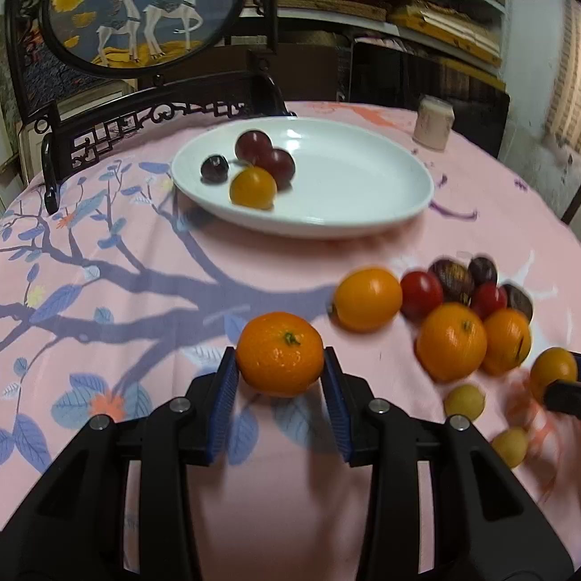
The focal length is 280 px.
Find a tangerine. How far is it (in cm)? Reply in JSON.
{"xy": [280, 353], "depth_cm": 10.2}
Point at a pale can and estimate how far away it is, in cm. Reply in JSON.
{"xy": [435, 122], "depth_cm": 34.5}
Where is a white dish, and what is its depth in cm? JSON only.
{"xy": [359, 179], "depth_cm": 26.8}
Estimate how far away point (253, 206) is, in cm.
20.0
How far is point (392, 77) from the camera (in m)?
1.821
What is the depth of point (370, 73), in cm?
215.3
